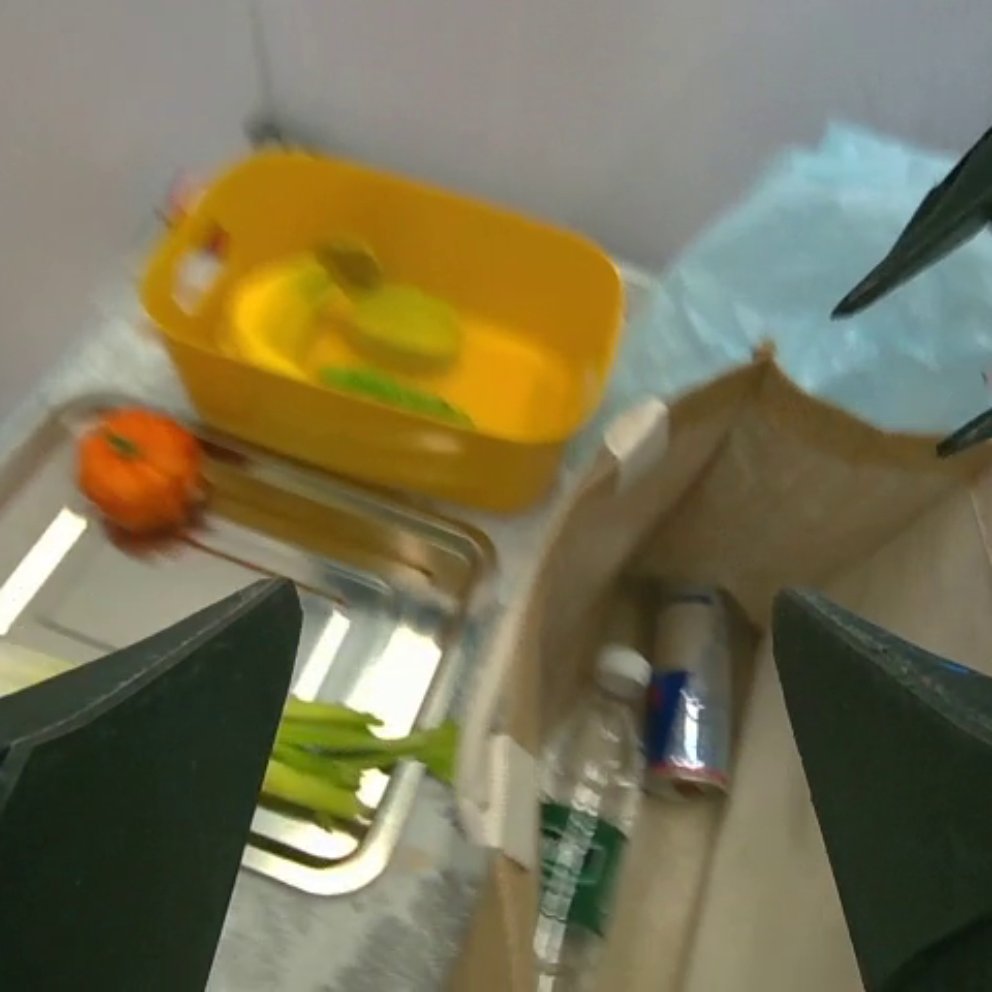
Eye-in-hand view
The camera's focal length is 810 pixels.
Would the light-blue bag near <972, 331> remain out ahead of the end effector after it moves 100 mm forward?
A. Yes B. No
A. Yes
Relative to the hand, does the light-blue bag near <972, 331> fall on the left or right?
A. right B. left
A. right
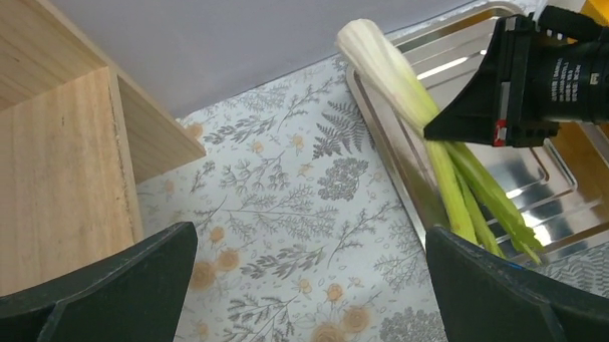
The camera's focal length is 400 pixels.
Would the steel tray near <574, 187> remain out ahead of the end effector after it moves 90 mm forward?
A. No B. Yes
B. Yes
Relative to the hand, does the steel tray near <574, 187> fall on the left or right?
A. left B. right
B. right
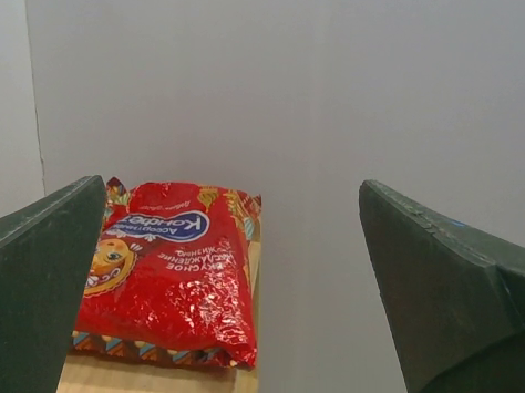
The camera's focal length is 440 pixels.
Would the red crisp packet near <166, 302> remain out ahead of the end effector after it moves 70 mm forward?
A. Yes B. No
B. No
Relative to the hand, does the red crisp packet near <166, 302> fall on the left or right?
A. left B. right
A. left
